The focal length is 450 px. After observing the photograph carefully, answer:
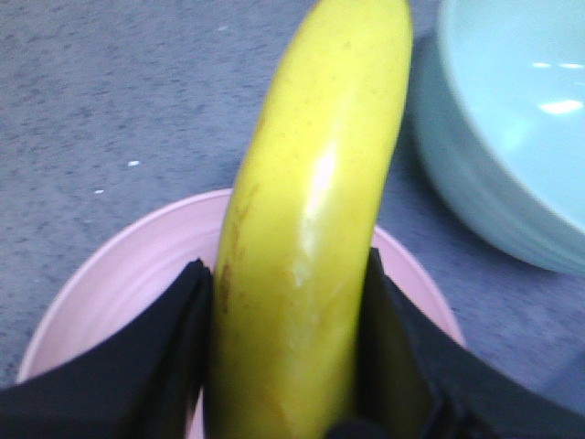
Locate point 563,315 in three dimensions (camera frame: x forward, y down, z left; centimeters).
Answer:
(26.7, 6.8, -15.9)

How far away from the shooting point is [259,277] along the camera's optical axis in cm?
9.8

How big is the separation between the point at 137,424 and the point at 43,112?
0.24 meters

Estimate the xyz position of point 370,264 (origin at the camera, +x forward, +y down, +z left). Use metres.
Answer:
(0.116, 0.017, -0.020)

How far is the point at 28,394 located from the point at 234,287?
1.77 inches

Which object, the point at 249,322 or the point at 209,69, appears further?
the point at 209,69

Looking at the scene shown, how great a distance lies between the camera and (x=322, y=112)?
105mm

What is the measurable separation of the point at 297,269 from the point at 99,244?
0.17 m

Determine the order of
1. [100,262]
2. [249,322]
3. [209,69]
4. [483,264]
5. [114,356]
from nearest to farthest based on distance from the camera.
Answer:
[114,356] < [249,322] < [100,262] < [483,264] < [209,69]

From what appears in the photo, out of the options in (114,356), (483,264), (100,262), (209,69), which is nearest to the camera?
(114,356)

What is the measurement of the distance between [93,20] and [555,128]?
0.32m

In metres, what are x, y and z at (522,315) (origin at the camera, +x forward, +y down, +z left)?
(0.261, 0.067, -0.132)

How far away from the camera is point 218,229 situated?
0.771ft

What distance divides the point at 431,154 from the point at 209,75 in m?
0.15

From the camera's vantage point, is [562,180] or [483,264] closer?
[483,264]

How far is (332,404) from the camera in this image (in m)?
0.10

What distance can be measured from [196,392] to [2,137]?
0.705 ft

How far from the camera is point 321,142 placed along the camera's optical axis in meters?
0.10

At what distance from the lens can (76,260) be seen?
228mm

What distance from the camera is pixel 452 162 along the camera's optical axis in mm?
207

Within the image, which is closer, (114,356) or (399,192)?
(114,356)

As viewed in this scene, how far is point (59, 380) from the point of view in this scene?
2.65 inches

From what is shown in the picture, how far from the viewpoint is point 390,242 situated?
236 millimetres
